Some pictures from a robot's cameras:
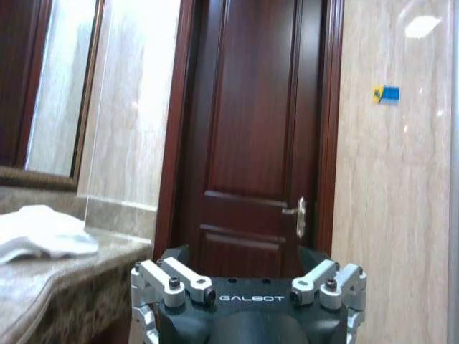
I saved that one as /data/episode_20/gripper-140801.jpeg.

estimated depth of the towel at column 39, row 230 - 63.1 cm.
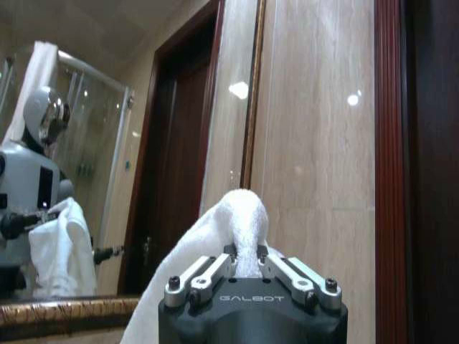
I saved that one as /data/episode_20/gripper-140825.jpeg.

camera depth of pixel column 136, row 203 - 145.4 cm.
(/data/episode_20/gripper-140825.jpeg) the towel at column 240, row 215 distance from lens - 19.8 cm.
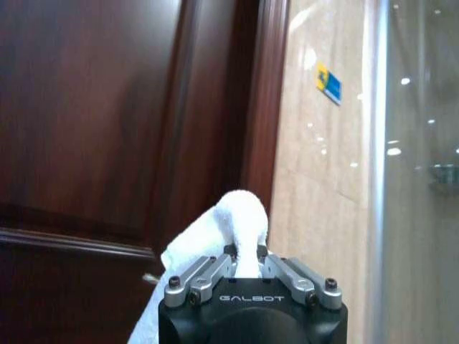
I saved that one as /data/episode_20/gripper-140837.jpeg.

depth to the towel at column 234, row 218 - 19.9 cm.
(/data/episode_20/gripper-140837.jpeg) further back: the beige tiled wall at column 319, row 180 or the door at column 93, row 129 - The beige tiled wall.
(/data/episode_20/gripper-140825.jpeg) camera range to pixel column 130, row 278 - 126.6 cm.
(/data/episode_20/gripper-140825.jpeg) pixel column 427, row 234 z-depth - 60.5 cm.
